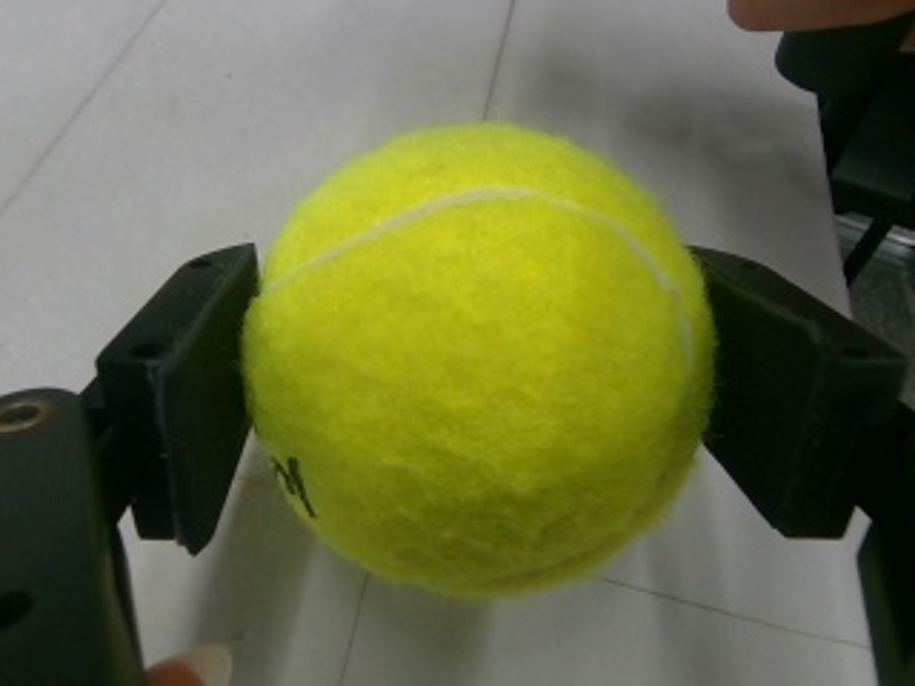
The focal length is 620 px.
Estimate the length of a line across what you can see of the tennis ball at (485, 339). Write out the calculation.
True span ~ 5.0 cm
Opposite edges: (405, 580), (553, 138)
Apparent span = sqrt((553 - 405)**2 + (580 - 138)**2) = 466 px
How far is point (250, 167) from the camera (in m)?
0.146
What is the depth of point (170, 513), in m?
0.072
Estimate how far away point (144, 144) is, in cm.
14.3
